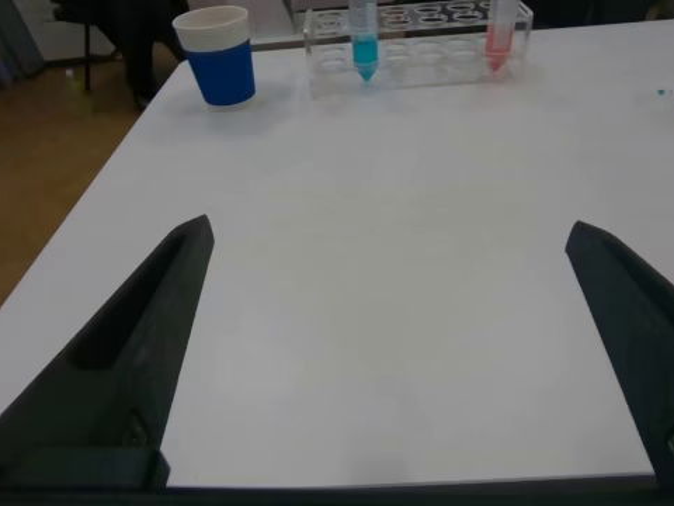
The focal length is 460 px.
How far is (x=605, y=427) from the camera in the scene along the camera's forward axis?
0.216 metres

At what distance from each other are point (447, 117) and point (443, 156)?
74 millimetres

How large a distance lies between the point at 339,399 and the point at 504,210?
0.647ft

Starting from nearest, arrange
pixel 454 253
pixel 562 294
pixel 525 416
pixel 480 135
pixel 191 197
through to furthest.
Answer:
pixel 525 416, pixel 562 294, pixel 454 253, pixel 191 197, pixel 480 135

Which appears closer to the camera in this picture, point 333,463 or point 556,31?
point 333,463

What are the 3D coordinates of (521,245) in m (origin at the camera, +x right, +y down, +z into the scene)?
(0.130, -0.005, 0.313)

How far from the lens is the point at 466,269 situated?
0.302 meters

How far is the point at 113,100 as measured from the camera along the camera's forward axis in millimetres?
2375

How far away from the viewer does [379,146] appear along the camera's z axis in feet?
1.394

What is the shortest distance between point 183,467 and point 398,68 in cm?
44.9

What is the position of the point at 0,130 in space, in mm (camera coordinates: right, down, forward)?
(-1634, -598, 2230)

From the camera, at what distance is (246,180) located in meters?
0.402

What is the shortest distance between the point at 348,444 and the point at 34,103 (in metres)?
2.874

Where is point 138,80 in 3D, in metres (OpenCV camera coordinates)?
(-0.903, -0.784, 2.077)

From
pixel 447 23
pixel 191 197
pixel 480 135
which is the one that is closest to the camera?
pixel 191 197

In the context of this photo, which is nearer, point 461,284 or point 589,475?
point 589,475

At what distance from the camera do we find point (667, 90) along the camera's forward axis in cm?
45.7

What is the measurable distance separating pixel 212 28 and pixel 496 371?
40.3 centimetres

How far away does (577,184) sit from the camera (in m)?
0.357

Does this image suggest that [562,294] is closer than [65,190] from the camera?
Yes

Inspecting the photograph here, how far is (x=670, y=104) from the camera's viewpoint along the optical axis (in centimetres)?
43.5

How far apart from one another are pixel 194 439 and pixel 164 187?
243mm

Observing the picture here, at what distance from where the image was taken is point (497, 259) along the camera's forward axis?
306 mm
